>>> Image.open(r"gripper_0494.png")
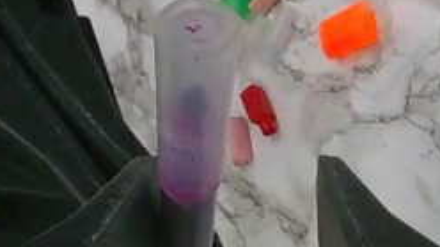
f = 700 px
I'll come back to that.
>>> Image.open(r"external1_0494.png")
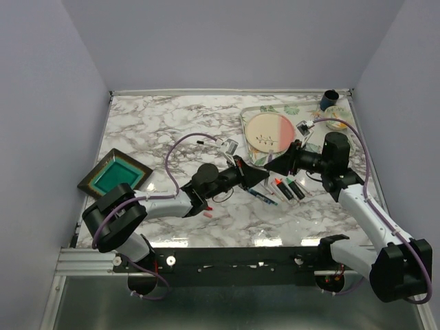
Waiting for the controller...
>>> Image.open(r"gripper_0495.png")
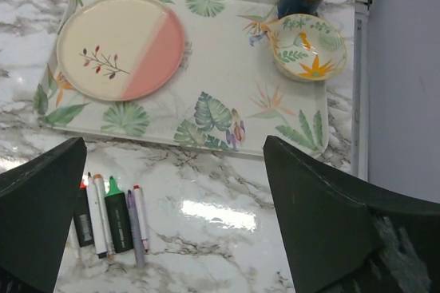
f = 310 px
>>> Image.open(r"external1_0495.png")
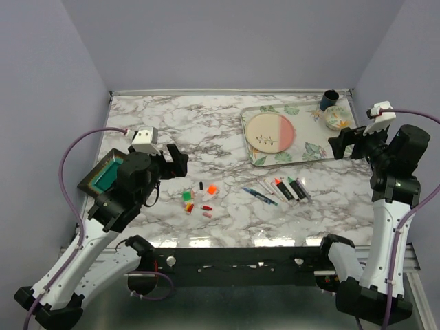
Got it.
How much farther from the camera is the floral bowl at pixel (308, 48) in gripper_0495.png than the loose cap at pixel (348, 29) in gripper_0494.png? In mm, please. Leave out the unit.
130
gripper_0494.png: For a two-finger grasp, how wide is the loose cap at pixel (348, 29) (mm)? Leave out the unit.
34
